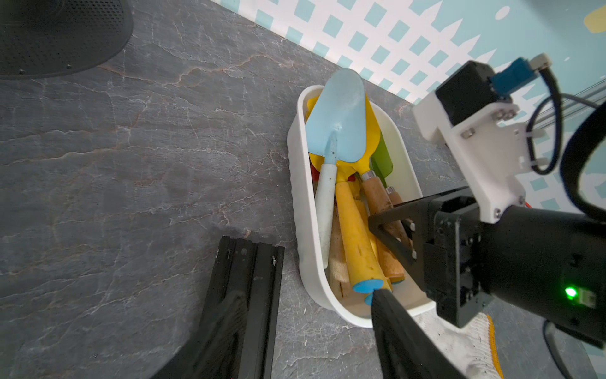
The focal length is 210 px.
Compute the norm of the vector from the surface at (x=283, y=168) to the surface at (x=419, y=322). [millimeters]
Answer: 245
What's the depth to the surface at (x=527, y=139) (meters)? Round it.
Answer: 0.12
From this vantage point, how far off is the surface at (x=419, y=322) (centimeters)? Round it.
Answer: 26
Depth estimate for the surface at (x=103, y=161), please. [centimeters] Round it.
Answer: 18
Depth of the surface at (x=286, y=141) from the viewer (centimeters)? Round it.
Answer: 29
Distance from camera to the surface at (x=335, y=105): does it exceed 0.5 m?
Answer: no
